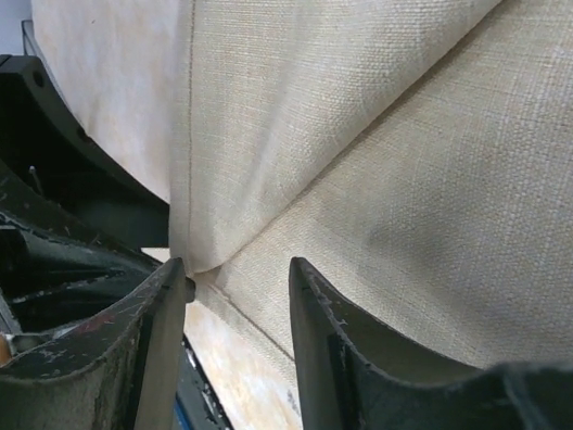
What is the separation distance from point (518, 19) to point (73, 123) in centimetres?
18.7

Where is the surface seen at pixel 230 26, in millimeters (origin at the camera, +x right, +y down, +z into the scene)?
(-21, -70, 172)

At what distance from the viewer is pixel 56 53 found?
1.535ft

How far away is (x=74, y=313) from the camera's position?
210 mm

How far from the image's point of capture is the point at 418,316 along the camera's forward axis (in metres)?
0.142

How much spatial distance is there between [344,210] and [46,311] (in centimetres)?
14.4

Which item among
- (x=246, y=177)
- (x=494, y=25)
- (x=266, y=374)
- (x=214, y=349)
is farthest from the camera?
(x=214, y=349)

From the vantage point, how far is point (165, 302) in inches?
4.17

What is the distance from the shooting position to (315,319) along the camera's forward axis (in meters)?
0.099

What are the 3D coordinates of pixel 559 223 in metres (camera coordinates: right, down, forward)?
(0.058, 0.002, 0.104)

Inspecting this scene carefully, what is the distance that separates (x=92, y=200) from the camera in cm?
22.2

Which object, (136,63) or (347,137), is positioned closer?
(347,137)

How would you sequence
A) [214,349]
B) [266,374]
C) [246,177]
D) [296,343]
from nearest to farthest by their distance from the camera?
[296,343] < [246,177] < [266,374] < [214,349]

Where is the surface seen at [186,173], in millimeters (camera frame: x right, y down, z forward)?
(-45, -19, 207)

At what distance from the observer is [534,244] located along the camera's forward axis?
0.109 meters

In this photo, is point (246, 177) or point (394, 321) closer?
point (394, 321)

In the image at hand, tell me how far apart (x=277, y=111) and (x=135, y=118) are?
180mm

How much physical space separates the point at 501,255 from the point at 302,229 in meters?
0.077

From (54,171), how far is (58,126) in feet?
0.074

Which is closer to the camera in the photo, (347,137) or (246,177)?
(347,137)

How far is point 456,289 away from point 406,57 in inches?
2.45

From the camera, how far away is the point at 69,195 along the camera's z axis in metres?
0.219

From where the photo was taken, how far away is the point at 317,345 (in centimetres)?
9.6
